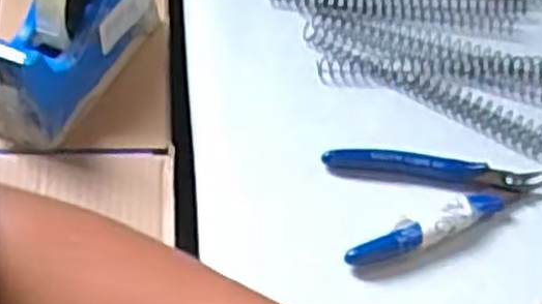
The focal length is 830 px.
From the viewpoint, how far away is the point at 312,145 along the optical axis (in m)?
0.468

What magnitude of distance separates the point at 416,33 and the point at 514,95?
2.89 inches

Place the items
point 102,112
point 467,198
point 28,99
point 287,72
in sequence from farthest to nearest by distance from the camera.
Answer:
point 102,112
point 28,99
point 287,72
point 467,198

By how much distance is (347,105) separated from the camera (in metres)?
0.496

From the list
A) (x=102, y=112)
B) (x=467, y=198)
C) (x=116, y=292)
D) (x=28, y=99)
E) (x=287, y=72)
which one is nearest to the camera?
(x=116, y=292)

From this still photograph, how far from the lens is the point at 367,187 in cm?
45.4

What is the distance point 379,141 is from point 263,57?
0.093 m

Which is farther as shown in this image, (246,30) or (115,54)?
(115,54)

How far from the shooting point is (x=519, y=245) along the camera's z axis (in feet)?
1.483

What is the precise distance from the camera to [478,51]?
1.727ft

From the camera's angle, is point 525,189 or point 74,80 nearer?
point 525,189

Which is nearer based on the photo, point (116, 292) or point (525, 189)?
point (116, 292)

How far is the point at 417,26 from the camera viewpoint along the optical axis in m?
0.537

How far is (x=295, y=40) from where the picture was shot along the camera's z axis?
1.703 feet

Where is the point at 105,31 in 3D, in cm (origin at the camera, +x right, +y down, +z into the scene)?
(-12.3, -9.0, 61.0)

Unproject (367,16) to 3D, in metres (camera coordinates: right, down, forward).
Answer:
(0.063, -0.089, 0.540)

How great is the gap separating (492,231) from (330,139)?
0.102 m

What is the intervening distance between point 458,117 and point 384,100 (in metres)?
0.044

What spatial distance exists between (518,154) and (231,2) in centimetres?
20.8

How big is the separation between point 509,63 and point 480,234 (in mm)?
131

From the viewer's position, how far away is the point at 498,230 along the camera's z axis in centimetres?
45.0

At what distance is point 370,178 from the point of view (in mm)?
459

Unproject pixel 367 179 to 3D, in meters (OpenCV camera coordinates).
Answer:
(0.053, 0.015, 0.458)
